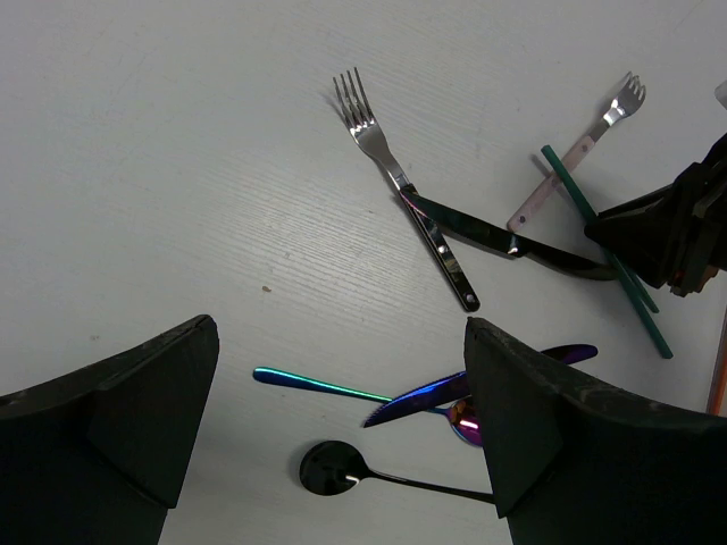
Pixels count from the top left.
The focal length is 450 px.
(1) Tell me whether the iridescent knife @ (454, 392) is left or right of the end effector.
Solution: right
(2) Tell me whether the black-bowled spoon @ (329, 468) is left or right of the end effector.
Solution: left
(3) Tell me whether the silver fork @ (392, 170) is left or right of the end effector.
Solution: right
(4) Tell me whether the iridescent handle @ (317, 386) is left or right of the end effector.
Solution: left
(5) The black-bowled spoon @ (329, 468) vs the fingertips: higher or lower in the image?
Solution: lower
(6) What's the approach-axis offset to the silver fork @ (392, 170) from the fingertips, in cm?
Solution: about 21.1 cm
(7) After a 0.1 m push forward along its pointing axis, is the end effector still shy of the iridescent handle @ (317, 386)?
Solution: no
